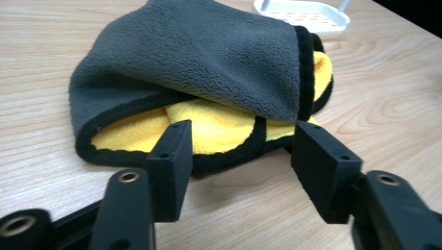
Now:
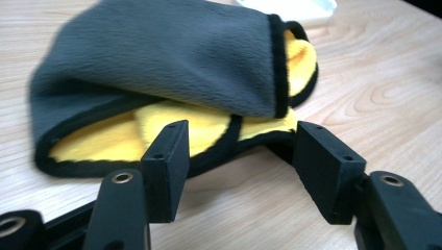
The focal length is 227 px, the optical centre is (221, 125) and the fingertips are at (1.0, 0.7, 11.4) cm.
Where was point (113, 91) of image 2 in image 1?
[150, 86]
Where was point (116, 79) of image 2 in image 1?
[156, 76]
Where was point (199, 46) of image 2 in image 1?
[231, 51]
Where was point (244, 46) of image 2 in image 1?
[274, 53]
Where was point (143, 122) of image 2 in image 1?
[174, 118]
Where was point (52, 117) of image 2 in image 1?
[92, 107]
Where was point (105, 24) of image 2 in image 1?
[151, 25]
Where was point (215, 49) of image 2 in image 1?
[246, 54]
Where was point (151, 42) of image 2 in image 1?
[190, 44]
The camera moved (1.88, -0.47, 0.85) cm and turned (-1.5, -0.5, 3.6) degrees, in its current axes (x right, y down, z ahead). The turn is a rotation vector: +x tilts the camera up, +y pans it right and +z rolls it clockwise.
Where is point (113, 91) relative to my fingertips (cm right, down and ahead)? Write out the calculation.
In image 1: (150, 86)
Lens distortion: small
Corrected for the turn = (150, 86) rotated by (1.5, 0.5, -3.6) degrees = (149, 84)
Shift in x = 149 − 113 = 36 px
Pixels from centre = 149 − 221 = -72 px
Depth = (focal length × move right − pixels from centre × move ahead) ÷ shift = (227 × 1.88 − (-72) × 0.85) ÷ 36 = (426.76 − (-61.2)) ÷ 36 = 487.96 ÷ 36 = 13.6 cm
Right of the camera = (x − centre x) × depth ÷ focal length = (113 − 221) × 13.6 ÷ 227 = -6.5 cm
Down from the camera = (y − centre y) × depth ÷ focal length = (91 − 125) × 13.6 ÷ 227 = -2.0 cm
Offset = (right, down, depth) − fingertips = (-6.5, -2.0, 13.6) − (1.0, 0.7, 11.4) = (-7.5, -2.7, 2.2) cm
Between the fingers? no
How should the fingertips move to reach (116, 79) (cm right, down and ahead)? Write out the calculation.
In image 1: (156, 76)
Lens distortion: small
Corrected for the turn = (156, 76) rotated by (1.5, 0.5, -3.6) degrees = (155, 74)
Shift in x = 155 − 116 = 39 px
Pixels from centre = 155 − 221 = -66 px
Depth = (focal length × move right − pixels from centre × move ahead) ÷ shift = (227 × 1.88 − (-66) × 0.85) ÷ 39 = (426.76 − (-56.1)) ÷ 39 = 482.86 ÷ 39 = 12.4 cm
Right of the camera = (x − centre x) × depth ÷ focal length = (116 − 221) × 12.4 ÷ 227 = -5.7 cm
Down from the camera = (y − centre y) × depth ÷ focal length = (79 − 125) × 12.4 ÷ 227 = -2.5 cm
Offset = (right, down, depth) − fingertips = (-5.7, -2.5, 12.4) − (1.0, 0.7, 11.4) = (-6.7, -3.2, 1.0) cm
Between the fingers? no
